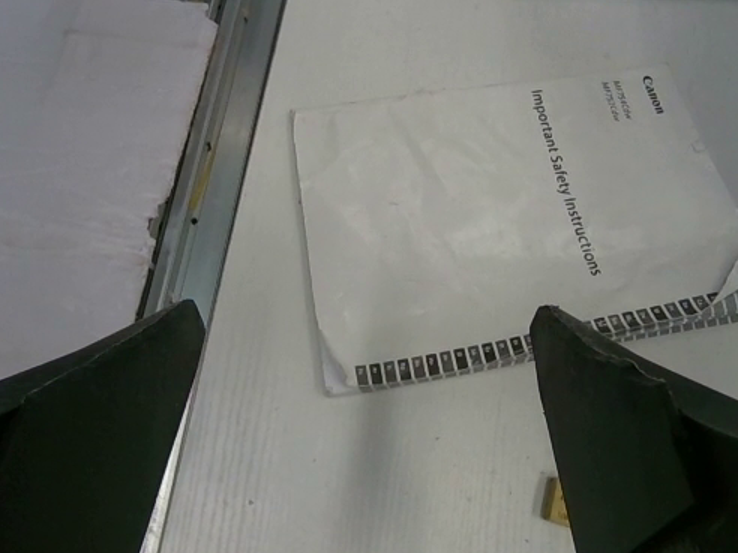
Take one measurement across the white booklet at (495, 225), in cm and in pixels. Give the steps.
Actual size ≈ 25.7 cm
Endpoints: (308, 254), (726, 191)
Size in pixels = √((726 − 308)² + (254 − 191)²) = 423 px
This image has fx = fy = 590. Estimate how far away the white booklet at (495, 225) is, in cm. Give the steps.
Depth = focal length × actual size / size in pixels = 590 × 25.7 / 423 = 35.8 cm
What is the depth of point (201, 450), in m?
0.31
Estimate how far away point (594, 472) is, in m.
0.11
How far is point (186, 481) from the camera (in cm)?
30.5
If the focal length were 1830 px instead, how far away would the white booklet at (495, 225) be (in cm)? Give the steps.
Depth = focal length × actual size / size in pixels = 1830 × 25.7 / 423 = 111.2 cm
